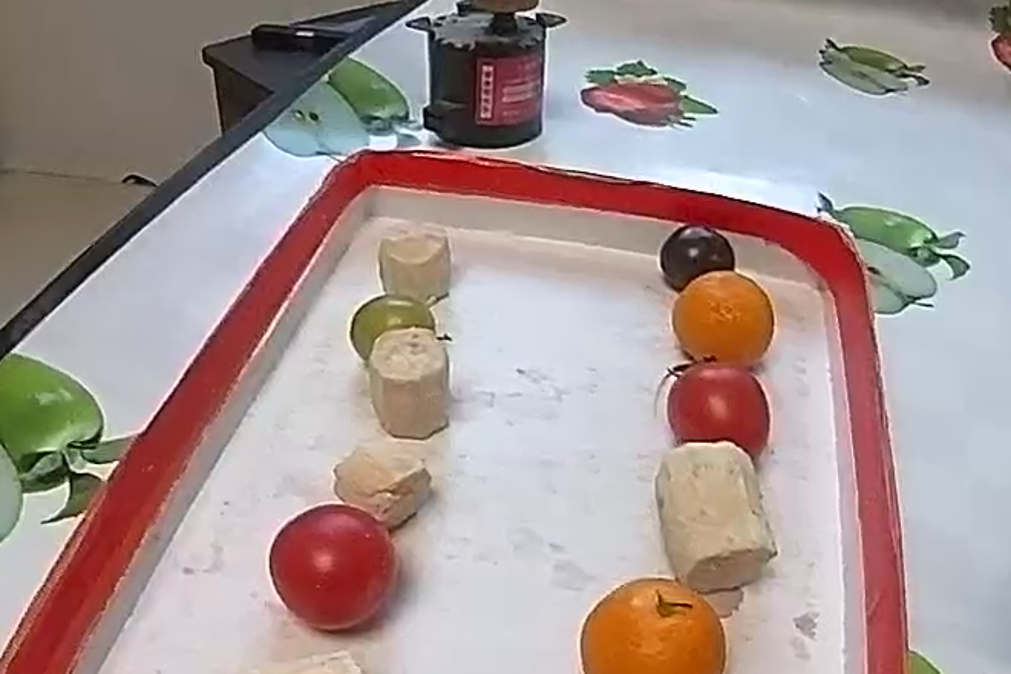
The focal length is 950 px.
3D dist the red tomato at pixel (330, 562) to the dark round fruit at pixel (688, 251): 19.5 centimetres
gripper opening for the red tomato at pixel (330, 562): 3.1 centimetres
the red tomato at pixel (330, 562) depth (from camera): 23.1 centimetres
